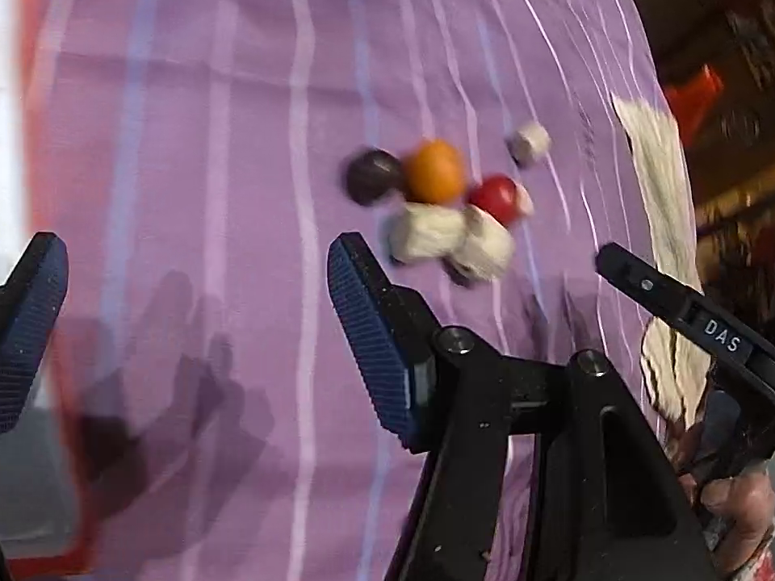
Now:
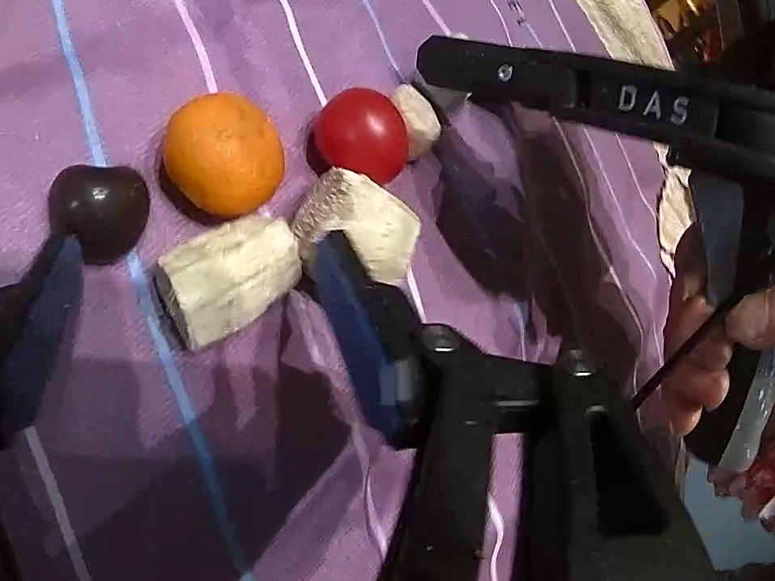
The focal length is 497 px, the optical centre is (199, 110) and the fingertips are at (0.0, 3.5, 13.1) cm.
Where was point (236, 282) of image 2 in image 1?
[438, 232]
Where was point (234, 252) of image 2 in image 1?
[442, 217]
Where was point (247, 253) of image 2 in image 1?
[447, 220]
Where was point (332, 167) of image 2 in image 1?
[473, 205]
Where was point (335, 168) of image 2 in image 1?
[475, 207]
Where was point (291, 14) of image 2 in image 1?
[471, 115]
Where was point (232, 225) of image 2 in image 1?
[433, 206]
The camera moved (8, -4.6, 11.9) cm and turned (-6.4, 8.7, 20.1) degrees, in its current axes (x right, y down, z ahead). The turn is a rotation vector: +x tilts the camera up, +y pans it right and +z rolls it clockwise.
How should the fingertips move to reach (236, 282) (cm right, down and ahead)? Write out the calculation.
Match in image 1: (438, 232)
Lens distortion: large, but it has little effect on this depth
With the camera's turn undone = (438, 232) rotated by (6.4, -8.7, -20.1) degrees = (365, 100)
Parallax in y = 100 − 282 = -182 px
Pixels from centre = 100 − 110 = -10 px
Depth = (focal length × move down − pixels from centre × move ahead) ÷ parallax = (497 × (-4.6) − (-10) × 11.9) ÷ (-182) = (-2286.2 − (-119)) ÷ (-182) = -2167.2 ÷ (-182) = 11.9 cm
Right of the camera ≈ 0.9 cm
Down from the camera ≈ 4.3 cm
Offset = (right, down, depth) − fingertips = (0.9, 4.3, 11.9) − (0.0, 3.5, 13.1) = (0.9, 0.8, -1.2) cm
Between the fingers? yes
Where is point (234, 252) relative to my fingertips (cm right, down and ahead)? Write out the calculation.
Match in image 1: (442, 217)
Lens distortion: large, but it has little effect on this depth
With the camera's turn undone = (442, 217) rotated by (6.4, -8.7, -20.1) degrees = (365, 86)
Parallax in y = 86 − 252 = -166 px
Pixels from centre = 86 − 110 = -24 px
Depth = (focal length × move down − pixels from centre × move ahead) ÷ parallax = (497 × (-4.6) − (-24) × 11.9) ÷ (-166) = (-2286.2 − (-285.6)) ÷ (-166) = -2000.6 ÷ (-166) = 12.1 cm
Right of the camera = (x − centre x) × depth ÷ focal length = (234 − 199) × 12.1 ÷ 497 = 0.9 cm
Down from the camera = (y − centre y) × depth ÷ focal length = (252 − 110) × 12.1 ÷ 497 = 3.5 cm
Offset = (right, down, depth) − fingertips = (0.9, 3.5, 12.1) − (0.0, 3.5, 13.1) = (0.9, 0.0, -1.0) cm
Between the fingers? yes
